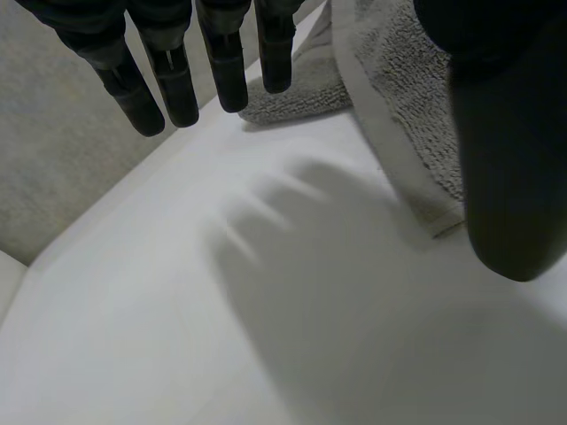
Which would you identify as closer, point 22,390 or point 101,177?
point 22,390

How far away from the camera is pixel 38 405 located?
8.95 inches

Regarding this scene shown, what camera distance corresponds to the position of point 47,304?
0.36m

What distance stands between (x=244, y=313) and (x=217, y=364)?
0.083 feet

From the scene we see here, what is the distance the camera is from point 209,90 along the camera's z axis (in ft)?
2.02

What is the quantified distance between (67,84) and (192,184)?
1.169ft

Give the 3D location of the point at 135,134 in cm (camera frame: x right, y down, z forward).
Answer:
(-25.2, -13.8, 58.8)

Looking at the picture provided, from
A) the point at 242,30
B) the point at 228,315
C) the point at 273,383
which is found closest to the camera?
the point at 273,383

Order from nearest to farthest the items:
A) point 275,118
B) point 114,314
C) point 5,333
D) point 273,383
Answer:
point 273,383
point 114,314
point 275,118
point 5,333

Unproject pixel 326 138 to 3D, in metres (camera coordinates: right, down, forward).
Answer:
(0.028, -0.052, 0.235)

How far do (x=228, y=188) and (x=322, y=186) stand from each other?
99mm

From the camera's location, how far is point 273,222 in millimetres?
202

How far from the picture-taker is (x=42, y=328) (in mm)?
319

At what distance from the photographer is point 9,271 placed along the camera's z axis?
20.30 inches

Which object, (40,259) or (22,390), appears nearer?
(22,390)

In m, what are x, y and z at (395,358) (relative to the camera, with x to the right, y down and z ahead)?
(0.037, 0.047, 0.114)

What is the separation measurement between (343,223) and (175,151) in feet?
1.20

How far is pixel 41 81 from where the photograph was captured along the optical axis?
0.51 metres

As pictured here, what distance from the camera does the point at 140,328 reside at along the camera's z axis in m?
0.21

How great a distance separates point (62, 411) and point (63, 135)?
469mm

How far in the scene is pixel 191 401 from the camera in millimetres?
151

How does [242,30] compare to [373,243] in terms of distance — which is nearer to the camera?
[373,243]

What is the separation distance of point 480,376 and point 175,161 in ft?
1.31
